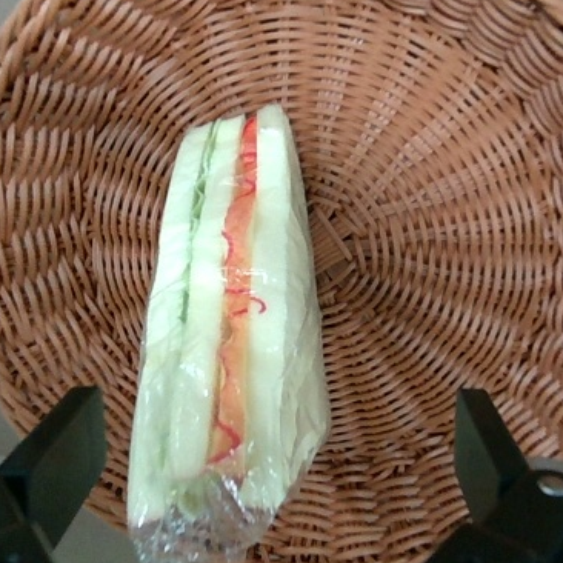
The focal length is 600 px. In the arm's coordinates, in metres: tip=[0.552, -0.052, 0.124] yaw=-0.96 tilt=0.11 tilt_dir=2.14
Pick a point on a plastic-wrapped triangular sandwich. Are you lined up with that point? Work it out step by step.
Plastic-wrapped triangular sandwich: pixel (229, 337)
Where the gripper would land: (305, 340)
Gap right in the picture ≈ -0.021 m
Gap up in the picture ≈ 0.006 m
Picture right, in the arm's axes = (cos(yaw), sin(yaw)) = (cos(-0.96), sin(-0.96)) = (0.574, -0.819)
Picture up, in the arm's axes = (-sin(yaw), cos(yaw)) = (0.819, 0.574)
Move = gap right × picture right + gap up × picture up = -0.021 × (0.574, -0.819) + 0.006 × (0.819, 0.574) = (-0.007, 0.021) m
Goal = tip + move = (0.552, -0.052) + (-0.007, 0.021) = (0.545, -0.031) m
Length of the move = √((-0.007)² + 0.021²) = 0.022 m
Lined up (within 0.02 m)? 0.022 ≥ 0.02, so no
